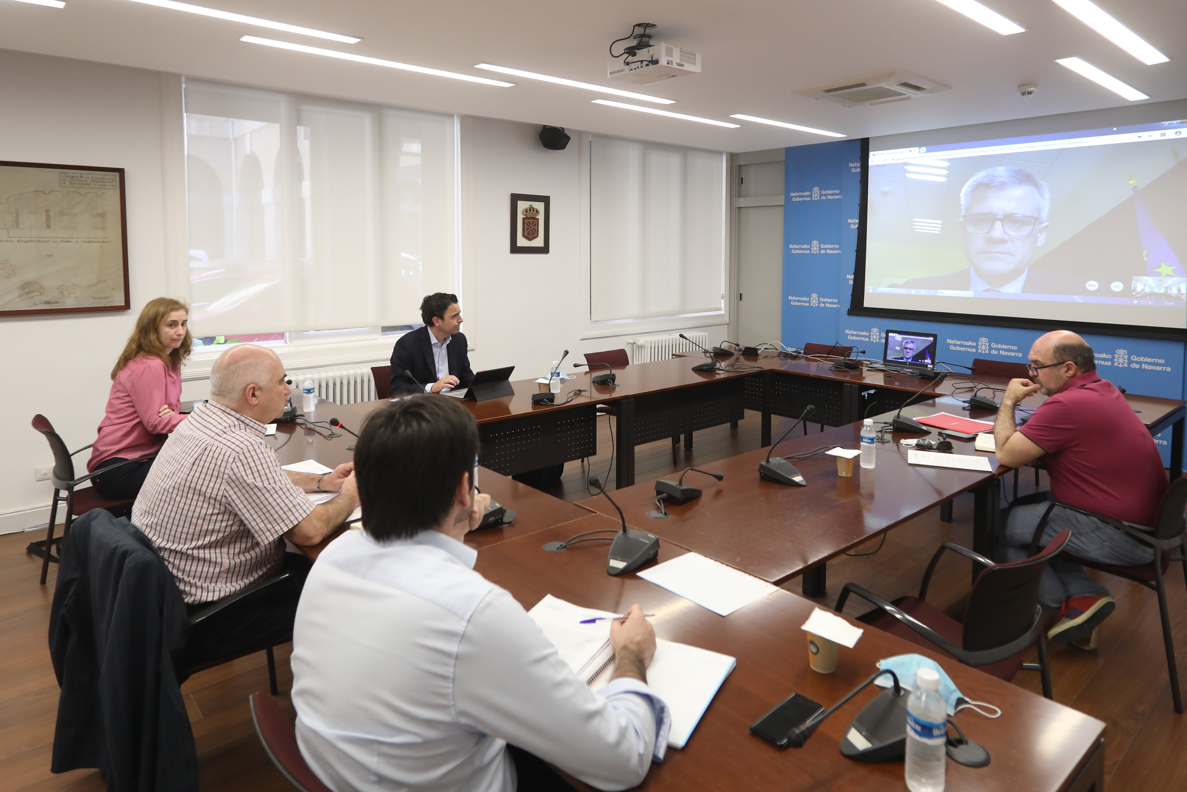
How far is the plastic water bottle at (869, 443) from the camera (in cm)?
299.0
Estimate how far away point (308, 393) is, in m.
3.848
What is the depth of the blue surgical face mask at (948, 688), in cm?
140.1
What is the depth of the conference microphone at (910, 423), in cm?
355.3
